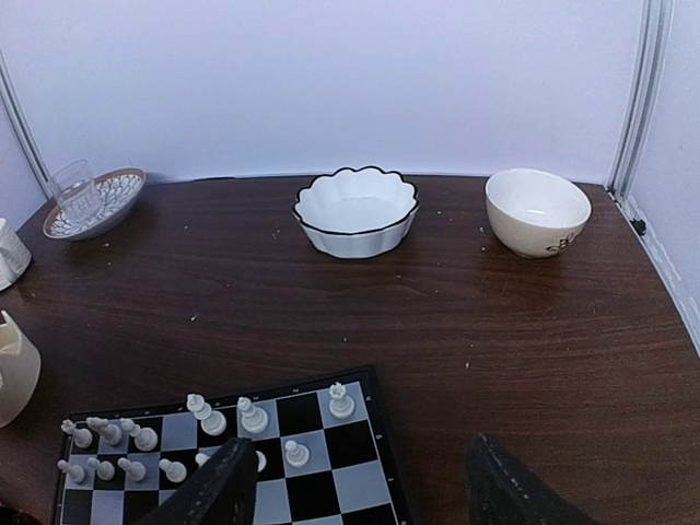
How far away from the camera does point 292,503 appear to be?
19.9 cm

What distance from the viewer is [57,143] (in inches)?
23.61

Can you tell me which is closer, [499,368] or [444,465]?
[444,465]

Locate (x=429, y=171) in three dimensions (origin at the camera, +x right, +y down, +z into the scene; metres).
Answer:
(0.114, -0.136, 0.554)

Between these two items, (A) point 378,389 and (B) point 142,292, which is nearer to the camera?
(A) point 378,389

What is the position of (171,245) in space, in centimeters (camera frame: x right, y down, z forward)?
(-24.4, -1.8, 45.0)

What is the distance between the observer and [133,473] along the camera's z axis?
206 mm

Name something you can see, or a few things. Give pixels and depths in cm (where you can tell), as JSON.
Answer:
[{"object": "round cream bowl", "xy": [536, 211], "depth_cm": 39.4}, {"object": "clear glass", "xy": [93, 197]}]

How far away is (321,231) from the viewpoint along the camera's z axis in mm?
367

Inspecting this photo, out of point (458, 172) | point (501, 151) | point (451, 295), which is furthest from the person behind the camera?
point (458, 172)

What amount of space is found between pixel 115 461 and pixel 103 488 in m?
0.025

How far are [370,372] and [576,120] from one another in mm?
470

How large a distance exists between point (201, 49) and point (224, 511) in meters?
0.584

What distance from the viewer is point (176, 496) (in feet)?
0.197

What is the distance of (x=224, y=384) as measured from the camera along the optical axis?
0.291 metres

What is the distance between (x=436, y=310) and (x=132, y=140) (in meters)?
0.609

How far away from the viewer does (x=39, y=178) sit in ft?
2.130

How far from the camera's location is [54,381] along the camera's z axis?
29.0 cm
